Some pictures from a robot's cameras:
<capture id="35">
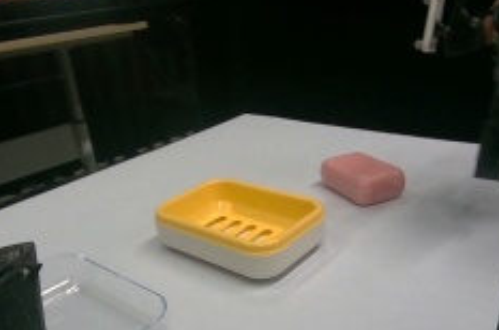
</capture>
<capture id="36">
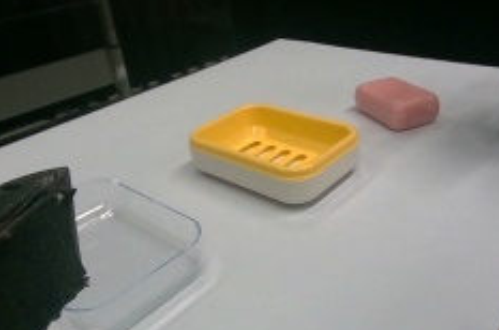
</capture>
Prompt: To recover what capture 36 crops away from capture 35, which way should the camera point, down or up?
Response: up

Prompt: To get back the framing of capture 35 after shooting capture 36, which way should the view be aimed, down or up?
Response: up

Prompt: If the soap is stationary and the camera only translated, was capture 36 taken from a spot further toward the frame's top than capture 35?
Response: no

